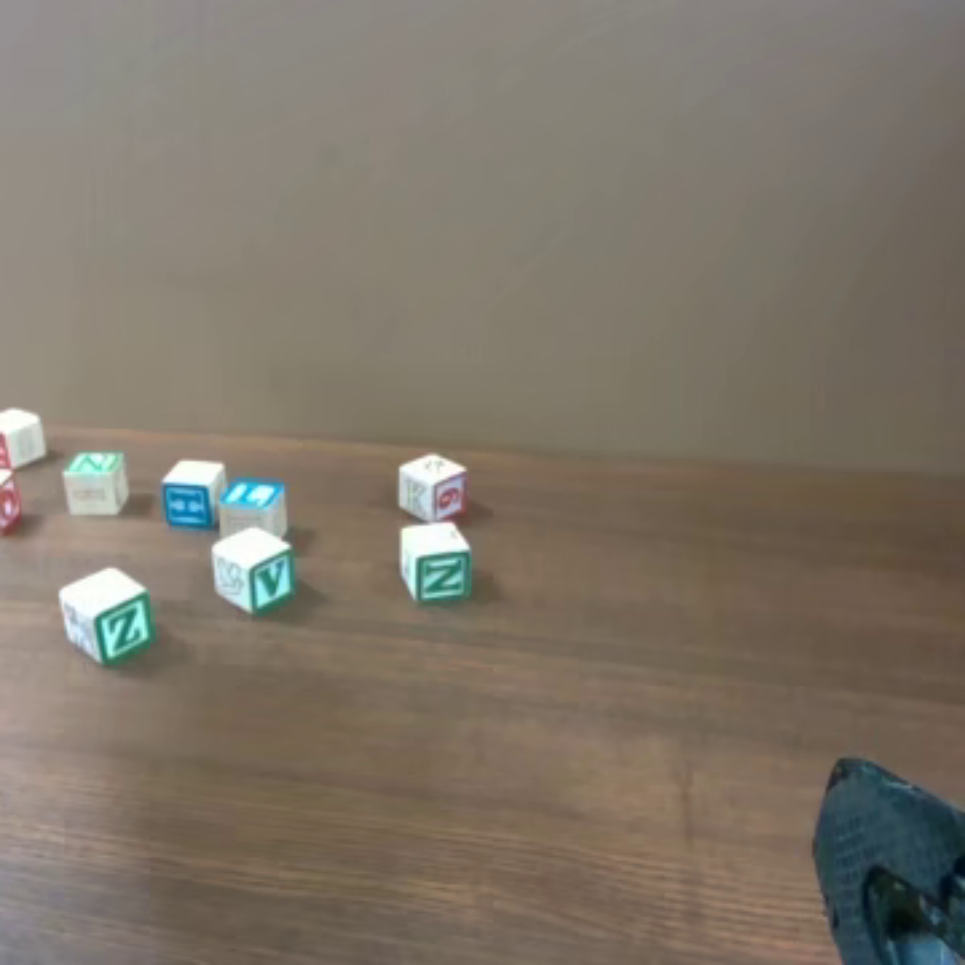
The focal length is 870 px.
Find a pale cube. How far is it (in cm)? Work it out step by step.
Pixel: (105, 601)
Opposite edges: (67, 635), (146, 596)
Size in pixels = √((146 - 67)² + (635 - 596)²) = 88 px
Physical size ≈ 4.3 cm
Depth = focal length · physical size / size in pixels = 870 · 4.3 / 88 = 42.5 cm
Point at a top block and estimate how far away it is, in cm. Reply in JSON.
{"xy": [435, 478], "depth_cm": 52.6}
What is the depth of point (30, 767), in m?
0.352
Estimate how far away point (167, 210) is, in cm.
59.3
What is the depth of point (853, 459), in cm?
60.9
